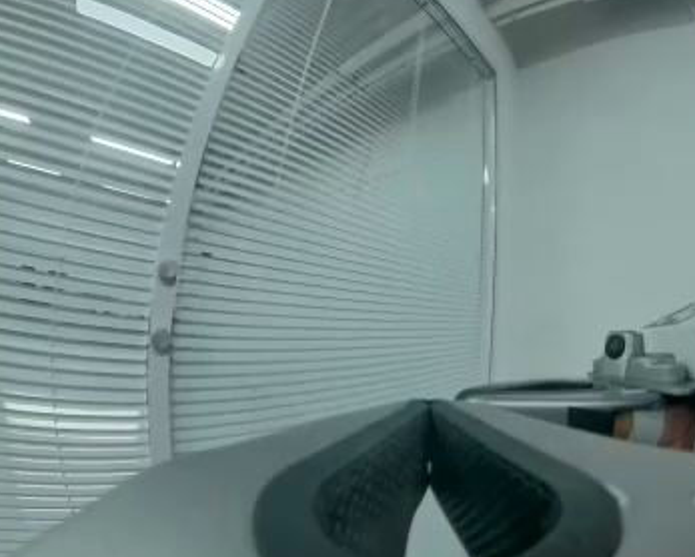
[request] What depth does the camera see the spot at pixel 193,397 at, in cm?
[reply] 45.2 cm
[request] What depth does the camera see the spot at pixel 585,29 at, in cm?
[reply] 85.7 cm
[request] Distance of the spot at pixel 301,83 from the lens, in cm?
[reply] 55.5 cm
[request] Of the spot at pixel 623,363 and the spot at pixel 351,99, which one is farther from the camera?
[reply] the spot at pixel 351,99
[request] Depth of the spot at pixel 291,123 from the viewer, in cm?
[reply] 55.3 cm
